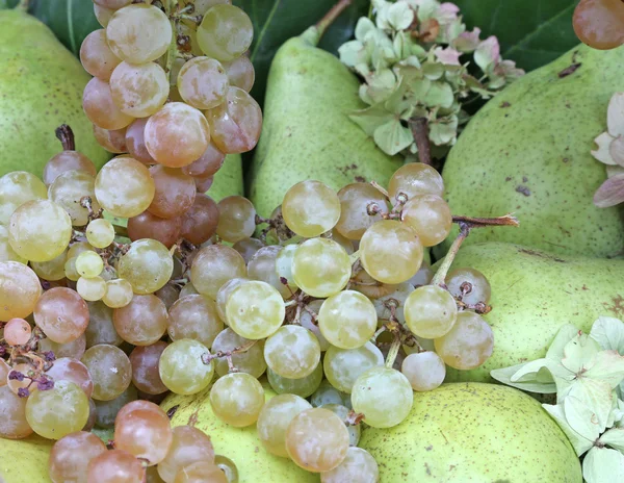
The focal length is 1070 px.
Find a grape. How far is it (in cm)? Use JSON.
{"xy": [144, 431], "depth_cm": 27.5}
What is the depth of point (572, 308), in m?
0.337
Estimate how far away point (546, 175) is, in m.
0.404
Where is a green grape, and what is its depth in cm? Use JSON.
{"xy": [390, 251], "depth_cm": 29.5}
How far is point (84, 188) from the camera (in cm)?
31.5
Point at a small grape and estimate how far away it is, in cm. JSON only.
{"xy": [237, 399], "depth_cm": 29.4}
